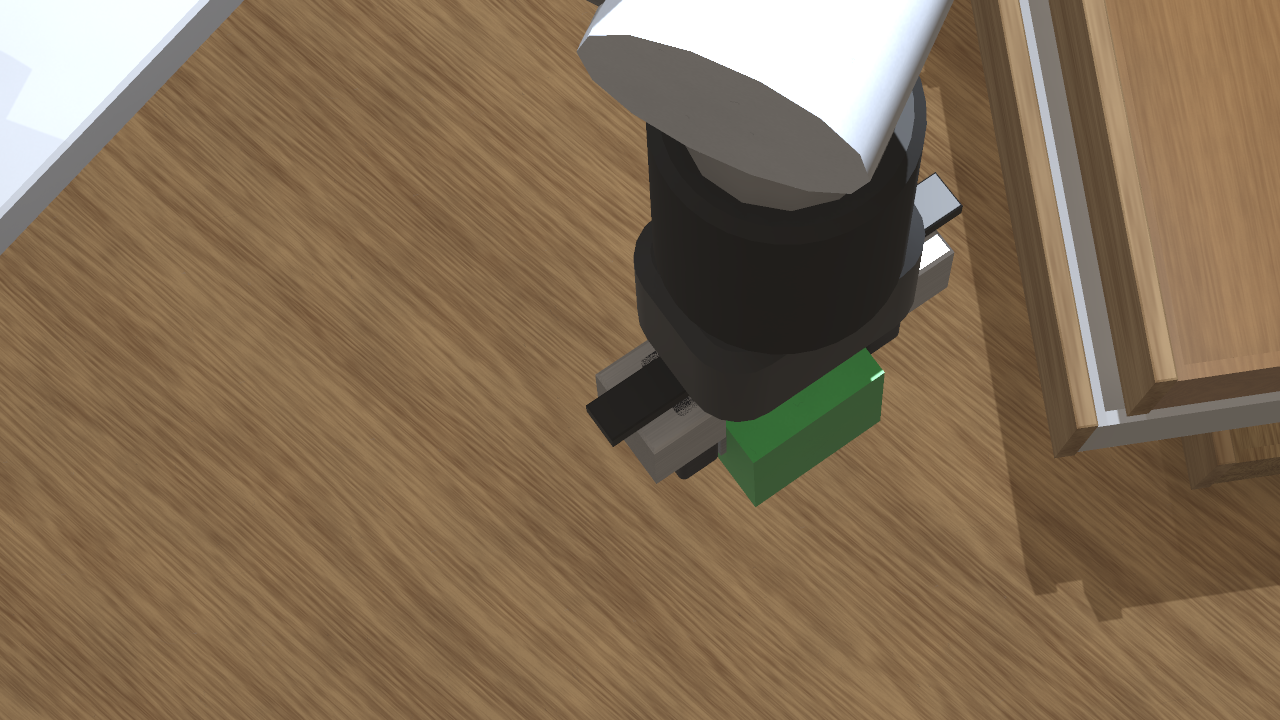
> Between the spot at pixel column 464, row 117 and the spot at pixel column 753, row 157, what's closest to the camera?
the spot at pixel column 753, row 157
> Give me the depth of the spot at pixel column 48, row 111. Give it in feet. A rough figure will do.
3ft
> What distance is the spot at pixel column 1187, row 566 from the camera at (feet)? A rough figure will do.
6ft
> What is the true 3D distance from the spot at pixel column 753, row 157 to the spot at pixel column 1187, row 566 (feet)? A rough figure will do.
4ft
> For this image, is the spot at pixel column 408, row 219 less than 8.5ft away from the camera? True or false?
true
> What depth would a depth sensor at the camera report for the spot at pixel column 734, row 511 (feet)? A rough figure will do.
6ft
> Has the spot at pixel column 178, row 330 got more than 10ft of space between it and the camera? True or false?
false
